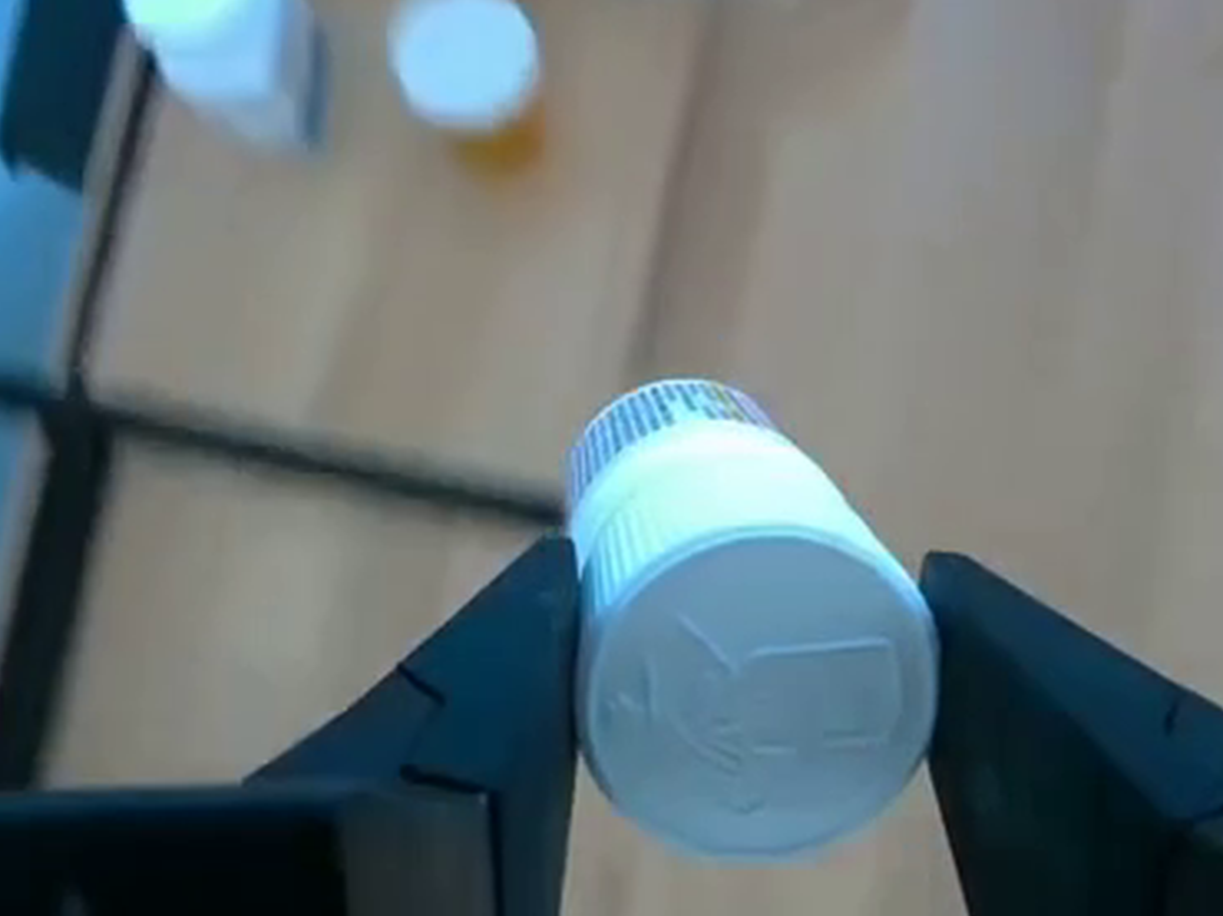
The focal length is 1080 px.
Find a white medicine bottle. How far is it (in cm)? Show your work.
Position in the image: (745, 663)
Edge pixels: (583, 625), (927, 611)
Span in pixels = √((927 - 583)² + (625 - 611)²) = 344 px
Physical span ≈ 3.0 cm
Depth = focal length · physical span / span in pixels = 1080 · 3.0 / 344 = 9.4 cm
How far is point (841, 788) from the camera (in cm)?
9.5
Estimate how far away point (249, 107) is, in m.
0.376
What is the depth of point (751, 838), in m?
0.095
